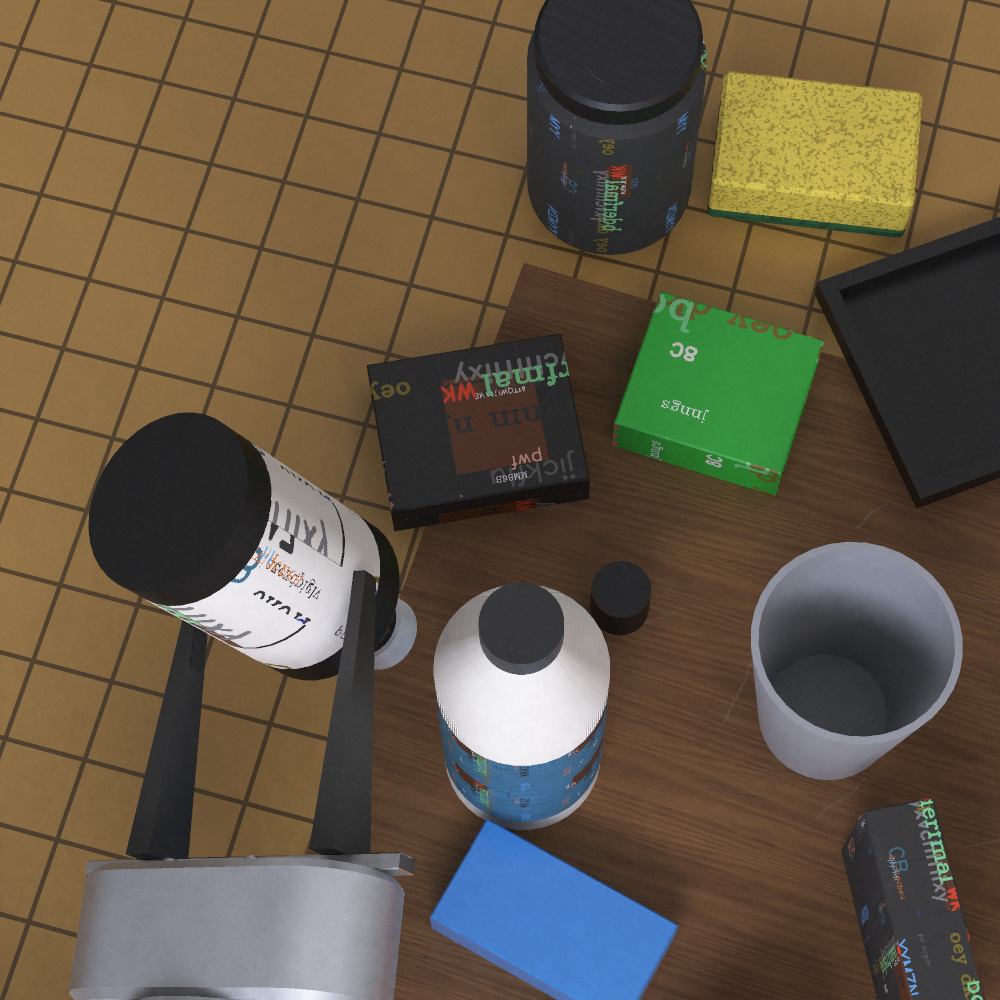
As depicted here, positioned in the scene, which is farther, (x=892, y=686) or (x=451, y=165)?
(x=451, y=165)

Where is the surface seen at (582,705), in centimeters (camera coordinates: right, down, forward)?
(3.0, 7.5, 87.4)

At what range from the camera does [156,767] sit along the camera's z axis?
2.881ft

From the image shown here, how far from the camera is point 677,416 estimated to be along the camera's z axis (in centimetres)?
102.8

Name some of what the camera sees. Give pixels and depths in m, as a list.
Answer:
- box (717,393): 1.032 m
- cup (850,656): 1.010 m

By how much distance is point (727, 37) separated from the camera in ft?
3.69

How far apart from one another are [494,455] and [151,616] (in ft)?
0.53

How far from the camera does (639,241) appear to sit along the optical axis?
1.07 m

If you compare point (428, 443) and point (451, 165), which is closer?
point (428, 443)

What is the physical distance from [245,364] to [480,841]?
24.7 centimetres

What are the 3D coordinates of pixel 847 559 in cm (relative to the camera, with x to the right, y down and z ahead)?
(13.5, 2.3, 93.4)

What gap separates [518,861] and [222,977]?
0.18m

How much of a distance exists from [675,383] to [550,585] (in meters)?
0.10

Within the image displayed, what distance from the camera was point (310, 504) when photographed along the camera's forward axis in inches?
33.77

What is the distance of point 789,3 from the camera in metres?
1.13

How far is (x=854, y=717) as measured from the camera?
1.00m

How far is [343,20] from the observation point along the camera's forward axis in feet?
3.71
